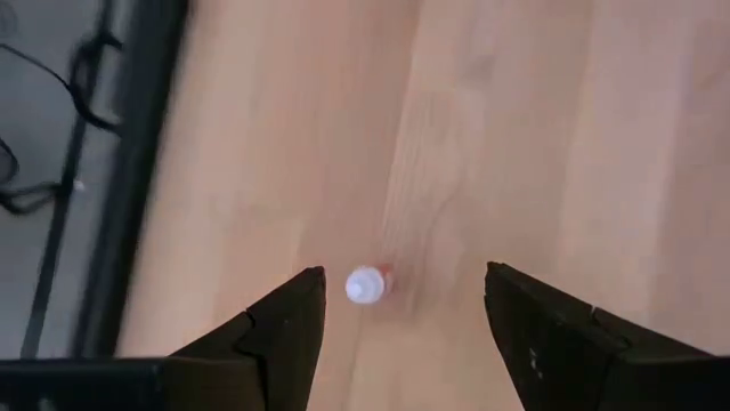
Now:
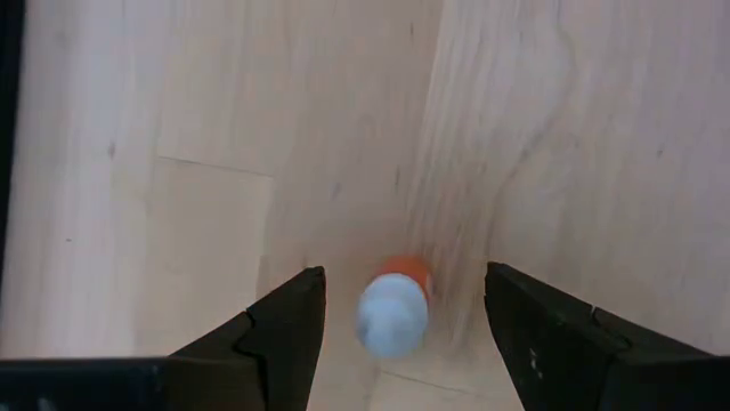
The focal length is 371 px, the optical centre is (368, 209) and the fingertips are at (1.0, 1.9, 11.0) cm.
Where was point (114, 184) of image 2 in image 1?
[210, 221]
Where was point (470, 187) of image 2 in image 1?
[413, 226]
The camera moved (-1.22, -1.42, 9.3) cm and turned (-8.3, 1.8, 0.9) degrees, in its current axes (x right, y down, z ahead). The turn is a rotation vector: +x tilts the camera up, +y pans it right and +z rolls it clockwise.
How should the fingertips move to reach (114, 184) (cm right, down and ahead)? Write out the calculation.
Match in image 1: (210, 221)
Lens distortion: small
Corrected for the turn = (210, 221) rotated by (8.3, -1.8, -0.9) degrees = (195, 169)
Shift in x = 195 − 114 = 81 px
Pixels from centre = 195 − 368 = -173 px
Depth = (focal length × move right − pixels from centre × move ahead) / shift = (371 × (-1.22) − (-173) × 9.3) / 81 = (-452.62 − (-1608.9)) / 81 = 1156.28 / 81 = 14.3 cm
Right of the camera = (x − centre x) × depth / focal length = (114 − 368) × 14.3 / 371 = -9.8 cm
Down from the camera = (y − centre y) × depth / focal length = (184 − 209) × 14.3 / 371 = -1.0 cm
Offset = (right, down, depth) − fingertips = (-9.8, -1.0, 14.3) − (1.0, 1.9, 11.0) = (-10.8, -2.9, 3.3) cm
Would closing now pinch that exact spot? no
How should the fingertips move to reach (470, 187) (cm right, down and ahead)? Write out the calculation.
Match in image 1: (413, 226)
Lens distortion: small
Corrected for the turn = (413, 226) rotated by (8.3, -1.8, -0.9) degrees = (401, 172)
Shift in x = 401 − 470 = -69 px
Pixels from centre = 401 − 368 = 33 px
Depth = (focal length × move right − pixels from centre × move ahead) / shift = (371 × (-1.22) − 33 × 9.3) / (-69) = (-452.62 − 306.9) / (-69) = -759.52 / (-69) = 11.0 cm
Right of the camera = (x − centre x) × depth / focal length = (470 − 368) × 11.0 / 371 = 3.0 cm
Down from the camera = (y − centre y) × depth / focal length = (187 − 209) × 11.0 / 371 = -0.7 cm
Offset = (right, down, depth) − fingertips = (3.0, -0.7, 11.0) − (1.0, 1.9, 11.0) = (2.0, -2.6, 0.0) cm
Would closing now pinch that exact spot? no
